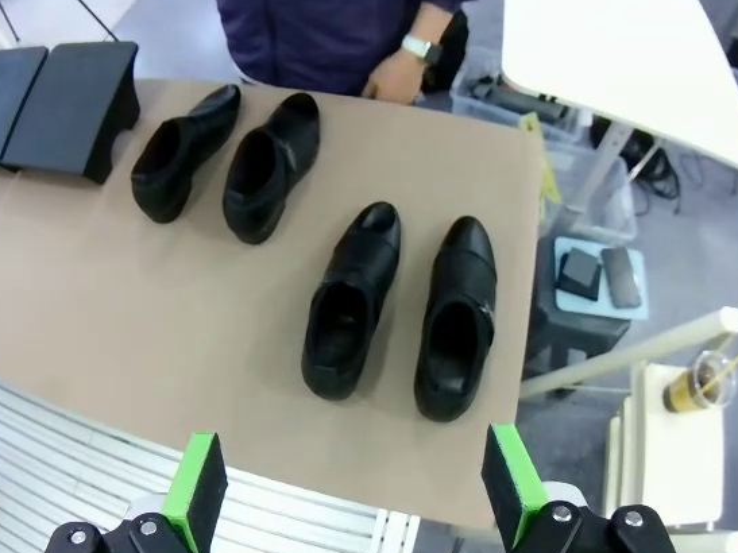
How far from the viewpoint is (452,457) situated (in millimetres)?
549

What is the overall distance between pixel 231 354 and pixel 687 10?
1.393m

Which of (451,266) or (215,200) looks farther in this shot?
(215,200)

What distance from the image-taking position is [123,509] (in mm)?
631

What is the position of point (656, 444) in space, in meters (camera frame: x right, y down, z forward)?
(0.521, 0.294, 0.741)

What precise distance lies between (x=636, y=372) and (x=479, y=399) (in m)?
0.462

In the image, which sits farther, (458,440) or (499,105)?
(499,105)

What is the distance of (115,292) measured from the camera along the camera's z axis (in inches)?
25.01

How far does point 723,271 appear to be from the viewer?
165.4 centimetres

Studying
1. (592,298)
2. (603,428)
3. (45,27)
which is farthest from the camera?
(45,27)

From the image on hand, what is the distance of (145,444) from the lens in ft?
2.221

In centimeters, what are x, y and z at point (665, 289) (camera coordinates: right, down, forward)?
(112.0, 3.6, 161.9)

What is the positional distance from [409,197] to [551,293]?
586 mm

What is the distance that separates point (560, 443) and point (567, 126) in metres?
1.194

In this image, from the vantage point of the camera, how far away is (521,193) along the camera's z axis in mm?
702

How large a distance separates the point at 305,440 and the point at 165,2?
283.5 cm

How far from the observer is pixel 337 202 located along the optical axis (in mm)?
692

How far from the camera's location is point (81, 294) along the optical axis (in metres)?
0.634

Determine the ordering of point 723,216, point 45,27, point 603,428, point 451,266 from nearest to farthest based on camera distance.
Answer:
point 451,266
point 603,428
point 723,216
point 45,27

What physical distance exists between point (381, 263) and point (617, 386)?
1.248 meters

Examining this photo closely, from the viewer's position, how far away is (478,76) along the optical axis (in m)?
1.978

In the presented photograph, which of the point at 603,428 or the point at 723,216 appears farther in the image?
the point at 723,216

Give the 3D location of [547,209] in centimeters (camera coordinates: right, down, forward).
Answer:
(57.2, -21.7, 150.2)
